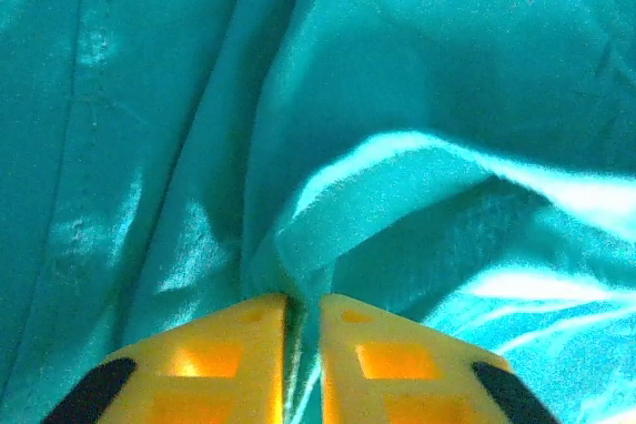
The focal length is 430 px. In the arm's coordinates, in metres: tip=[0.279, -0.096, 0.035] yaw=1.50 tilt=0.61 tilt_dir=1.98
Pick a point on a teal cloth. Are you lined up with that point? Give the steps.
Teal cloth: at (375, 97)
Spot straight below the gripper: (303, 315)
Offset right in the picture ≈ 0.028 m
Offset up in the picture ≈ 0.045 m
Picture right, in the arm's axes = (cos(yaw), sin(yaw)) = (cos(1.50), sin(1.50)) = (0.071, 0.997)
Picture up, in the arm's axes = (-sin(yaw), cos(yaw)) = (-0.997, 0.071)
Move = offset right × picture right + offset up × picture up = 0.028 × (0.071, 0.997) + 0.045 × (-0.997, 0.071) = (-0.043, 0.031) m
Target = tip + move = (0.279, -0.096) + (-0.043, 0.031) = (0.236, -0.065) m
Length of the move = √((-0.043)² + 0.031²) = 0.053 m
Lined up (within 0.02 m)? 0.053 ≥ 0.02, so no
